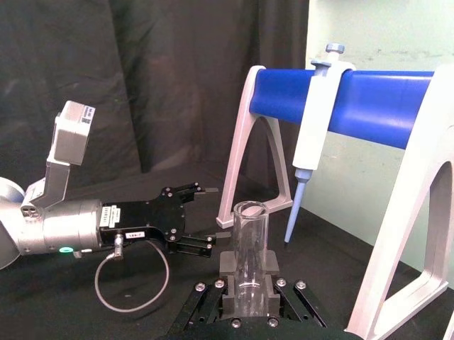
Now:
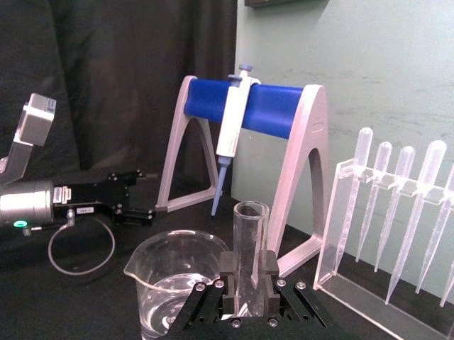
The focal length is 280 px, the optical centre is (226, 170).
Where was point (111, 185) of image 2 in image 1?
[165, 203]
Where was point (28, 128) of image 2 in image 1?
[61, 145]
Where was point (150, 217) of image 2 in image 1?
[209, 246]
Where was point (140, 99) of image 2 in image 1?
[201, 96]
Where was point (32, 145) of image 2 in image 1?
[67, 164]
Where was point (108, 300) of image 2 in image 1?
out of view
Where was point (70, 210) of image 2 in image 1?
[118, 235]
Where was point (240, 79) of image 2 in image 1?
[328, 65]
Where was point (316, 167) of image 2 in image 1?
[441, 186]
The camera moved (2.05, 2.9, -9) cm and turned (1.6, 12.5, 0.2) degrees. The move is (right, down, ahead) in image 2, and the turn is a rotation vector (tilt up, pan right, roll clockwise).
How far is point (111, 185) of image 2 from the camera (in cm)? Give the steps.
In image 1: (165, 203)
Lens distortion: small
Without the rotation = (165, 203) rotated by (-1.6, -12.5, -0.2) degrees = (96, 214)
Disparity in y = 214 - 185 = 29 px
Pixels from centre = 214 - 170 = 44 px
Depth = (focal length · move down - pixels from centre · move ahead) / disparity = (280 · 2.9 - 44 · (-9)) / 29 = (812 - (-396)) / 29 = 1208 / 29 = 41.7 cm
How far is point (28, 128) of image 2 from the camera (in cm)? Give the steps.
In image 1: (61, 145)
Lens distortion: small
Without the rotation = (61, 145) rotated by (-1.6, -12.5, -0.2) degrees = (-35, 150)
Disparity in x = -35 - 28 = -63 px
Pixels from centre = -35 - 226 = -261 px
Depth = (focal length · move right - pixels from centre · move ahead) / disparity = (280 · 2.05 - (-261) · (-9)) / (-63) = (574 - 2349) / (-63) = -1775 / (-63) = 28.2 cm
